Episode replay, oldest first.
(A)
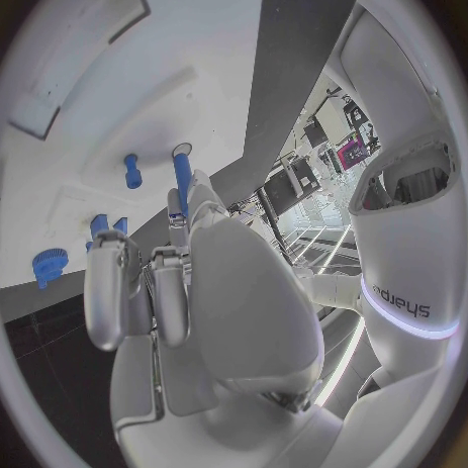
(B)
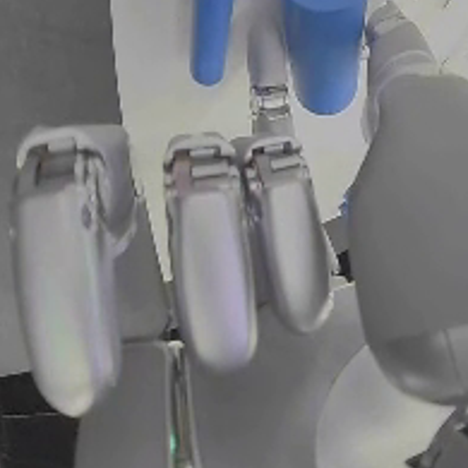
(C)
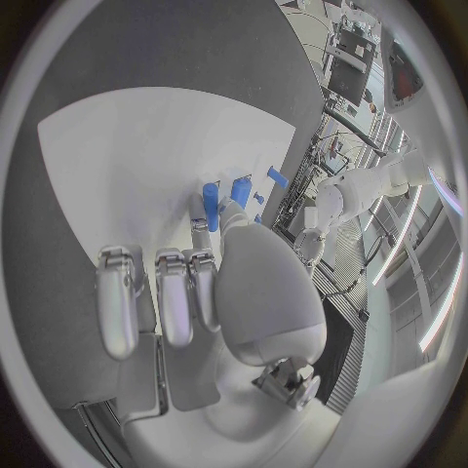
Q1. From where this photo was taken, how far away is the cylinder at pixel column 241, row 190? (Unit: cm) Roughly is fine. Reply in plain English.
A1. 15 cm or so.

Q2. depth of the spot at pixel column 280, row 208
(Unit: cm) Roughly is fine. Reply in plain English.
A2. Maybe 72 cm.

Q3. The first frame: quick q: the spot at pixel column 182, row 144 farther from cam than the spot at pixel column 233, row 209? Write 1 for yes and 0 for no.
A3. 0

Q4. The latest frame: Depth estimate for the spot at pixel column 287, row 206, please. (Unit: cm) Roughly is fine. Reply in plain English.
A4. Its depth is about 79 cm.

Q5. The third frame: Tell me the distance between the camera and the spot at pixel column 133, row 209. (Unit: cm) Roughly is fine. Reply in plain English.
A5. About 9 cm from the camera.

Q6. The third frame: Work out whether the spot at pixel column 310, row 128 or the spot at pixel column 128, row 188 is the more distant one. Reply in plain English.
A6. The spot at pixel column 310, row 128 is deeper.

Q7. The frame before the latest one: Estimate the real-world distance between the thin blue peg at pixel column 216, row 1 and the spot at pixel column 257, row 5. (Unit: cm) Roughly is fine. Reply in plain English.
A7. I'd say 2 cm.

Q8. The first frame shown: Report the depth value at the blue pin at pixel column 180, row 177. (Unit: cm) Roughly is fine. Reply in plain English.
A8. Its depth is about 12 cm.

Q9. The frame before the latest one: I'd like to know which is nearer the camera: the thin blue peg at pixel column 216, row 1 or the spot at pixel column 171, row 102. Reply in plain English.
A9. The thin blue peg at pixel column 216, row 1 is the nearer one.

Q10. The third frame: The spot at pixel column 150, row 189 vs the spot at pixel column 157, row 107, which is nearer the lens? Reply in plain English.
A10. The spot at pixel column 157, row 107 is in front.

